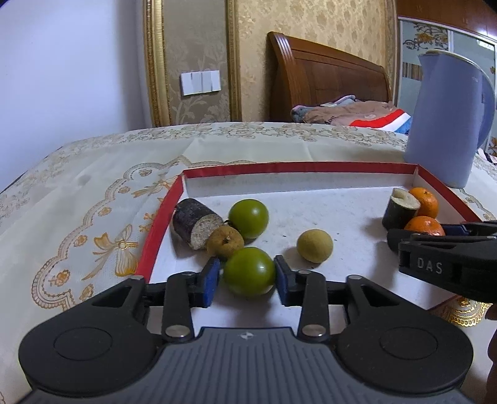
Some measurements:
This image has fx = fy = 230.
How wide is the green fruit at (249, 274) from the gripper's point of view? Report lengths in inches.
1.3 in
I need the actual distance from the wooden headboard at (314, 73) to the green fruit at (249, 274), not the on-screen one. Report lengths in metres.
1.350 m
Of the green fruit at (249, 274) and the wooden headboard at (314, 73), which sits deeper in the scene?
The wooden headboard
